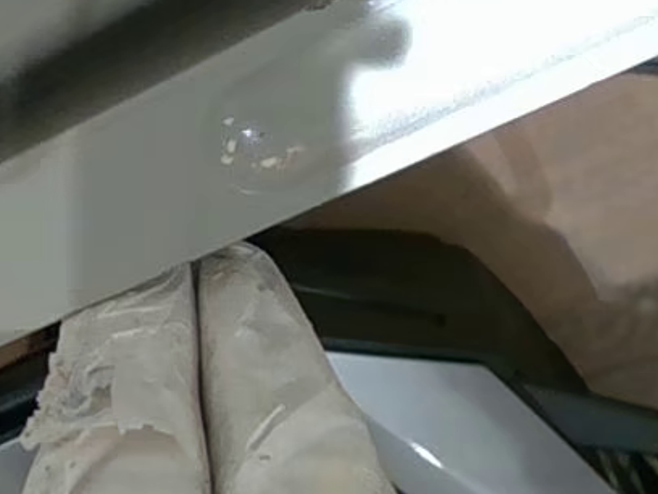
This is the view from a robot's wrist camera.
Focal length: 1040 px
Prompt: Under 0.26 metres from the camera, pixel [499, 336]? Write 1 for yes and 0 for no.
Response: 0

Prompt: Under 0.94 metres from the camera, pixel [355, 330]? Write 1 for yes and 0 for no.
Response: 1

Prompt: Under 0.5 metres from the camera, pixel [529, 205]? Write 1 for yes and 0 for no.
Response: 0

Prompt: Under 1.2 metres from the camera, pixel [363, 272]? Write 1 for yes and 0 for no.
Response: 1

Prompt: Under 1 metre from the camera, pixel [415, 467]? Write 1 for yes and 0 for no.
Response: 1

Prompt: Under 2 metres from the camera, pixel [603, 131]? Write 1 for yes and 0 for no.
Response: 1

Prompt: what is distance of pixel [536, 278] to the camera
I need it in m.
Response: Roughly 0.846 metres.

